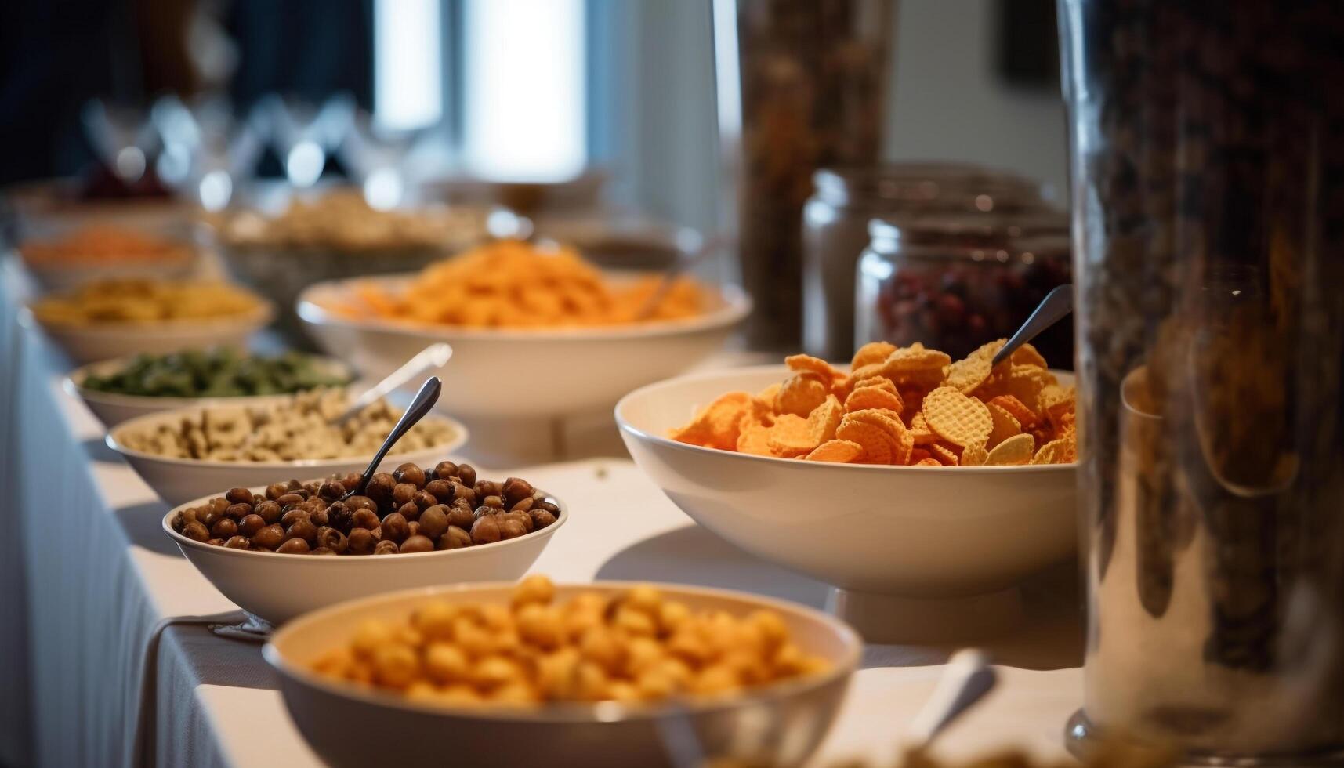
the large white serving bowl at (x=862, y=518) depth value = 1079 mm
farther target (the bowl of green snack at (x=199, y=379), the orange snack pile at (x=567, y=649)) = the bowl of green snack
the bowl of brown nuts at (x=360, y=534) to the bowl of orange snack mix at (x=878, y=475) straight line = 246 mm
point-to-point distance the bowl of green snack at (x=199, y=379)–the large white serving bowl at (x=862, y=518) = 642 mm
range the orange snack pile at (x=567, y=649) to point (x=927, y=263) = 536 mm
